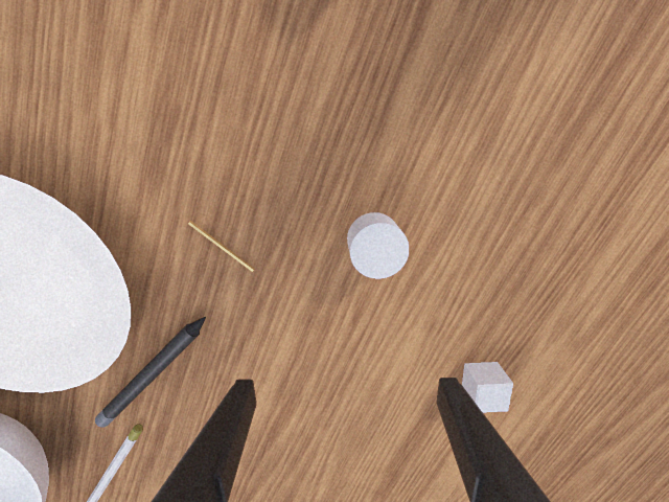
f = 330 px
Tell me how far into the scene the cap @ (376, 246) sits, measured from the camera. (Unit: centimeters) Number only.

21.0

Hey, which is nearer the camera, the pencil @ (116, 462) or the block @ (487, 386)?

block

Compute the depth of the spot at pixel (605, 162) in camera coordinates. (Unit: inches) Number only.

8.9

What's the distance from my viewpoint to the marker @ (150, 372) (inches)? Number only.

10.2

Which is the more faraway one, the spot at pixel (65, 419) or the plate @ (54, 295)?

spot at pixel (65, 419)

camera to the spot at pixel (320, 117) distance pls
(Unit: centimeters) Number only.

21.1

